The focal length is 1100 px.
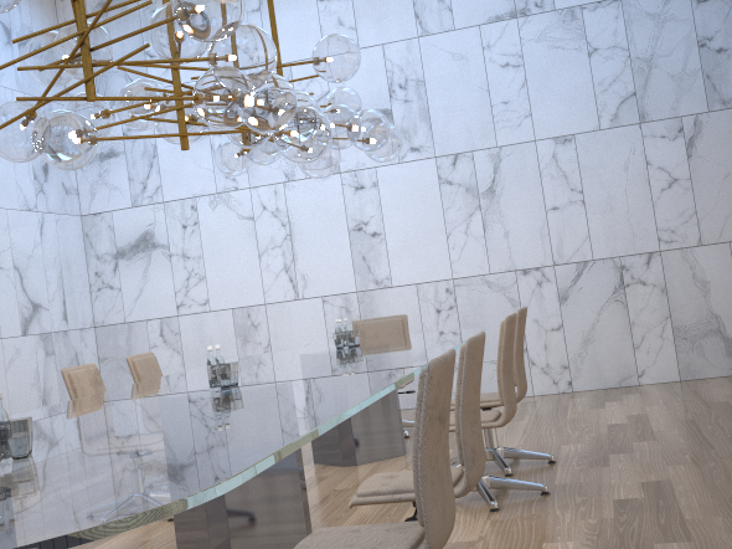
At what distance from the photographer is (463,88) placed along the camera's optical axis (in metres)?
11.2

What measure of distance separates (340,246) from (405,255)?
2.23 feet

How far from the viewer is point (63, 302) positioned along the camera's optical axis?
449 inches

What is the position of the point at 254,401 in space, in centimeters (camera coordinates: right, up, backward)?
(-45, -51, -443)

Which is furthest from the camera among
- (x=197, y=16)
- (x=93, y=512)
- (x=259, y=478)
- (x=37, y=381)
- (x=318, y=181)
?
(x=318, y=181)

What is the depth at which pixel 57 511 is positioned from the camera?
2.29m

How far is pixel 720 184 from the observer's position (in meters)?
10.7

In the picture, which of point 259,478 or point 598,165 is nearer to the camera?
point 259,478

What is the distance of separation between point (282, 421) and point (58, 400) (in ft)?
26.4

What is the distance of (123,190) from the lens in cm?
1197

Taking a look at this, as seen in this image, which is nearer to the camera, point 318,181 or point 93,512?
point 93,512

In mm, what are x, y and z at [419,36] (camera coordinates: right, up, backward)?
(550, 2439, -11305)

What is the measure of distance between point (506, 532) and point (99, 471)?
293 centimetres

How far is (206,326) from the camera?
11.8 metres

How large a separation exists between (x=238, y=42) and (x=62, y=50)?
3.56ft

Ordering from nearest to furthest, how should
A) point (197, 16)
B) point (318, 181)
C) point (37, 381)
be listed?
point (197, 16) < point (37, 381) < point (318, 181)

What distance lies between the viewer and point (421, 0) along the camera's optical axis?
37.0 feet

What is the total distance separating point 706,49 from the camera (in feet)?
35.3

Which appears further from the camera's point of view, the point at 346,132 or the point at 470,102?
the point at 470,102

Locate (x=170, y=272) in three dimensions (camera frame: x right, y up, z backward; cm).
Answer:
(-213, 2, -1186)

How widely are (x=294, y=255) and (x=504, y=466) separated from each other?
5157mm

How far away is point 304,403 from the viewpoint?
4099 mm

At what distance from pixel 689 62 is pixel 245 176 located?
4574 millimetres
